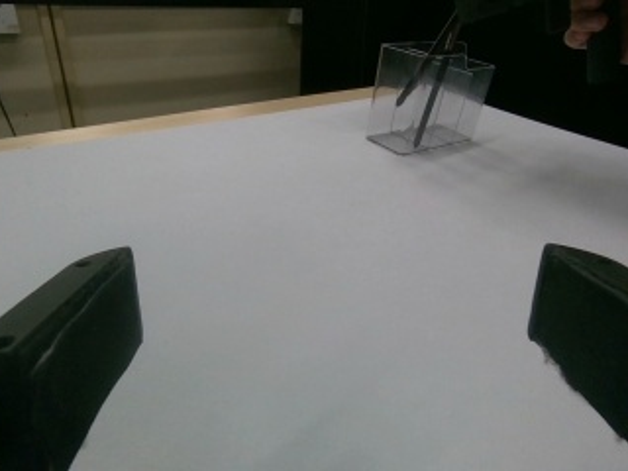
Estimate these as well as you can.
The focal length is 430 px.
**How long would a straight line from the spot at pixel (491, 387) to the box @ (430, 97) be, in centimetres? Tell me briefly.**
Close to 30.9 centimetres.

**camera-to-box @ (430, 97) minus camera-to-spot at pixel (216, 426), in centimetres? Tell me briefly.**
Estimated 25.6 centimetres.

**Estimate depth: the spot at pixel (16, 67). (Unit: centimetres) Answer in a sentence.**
I'd estimate 120.2 centimetres.

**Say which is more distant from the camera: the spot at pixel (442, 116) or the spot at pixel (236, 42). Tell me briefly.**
The spot at pixel (236, 42), I'd say.

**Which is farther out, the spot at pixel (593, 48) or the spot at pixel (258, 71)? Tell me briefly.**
The spot at pixel (258, 71).

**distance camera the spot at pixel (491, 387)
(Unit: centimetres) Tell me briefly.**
About 21.2 centimetres from the camera.

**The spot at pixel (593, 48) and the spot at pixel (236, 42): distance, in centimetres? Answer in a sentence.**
I get 146.7 centimetres.

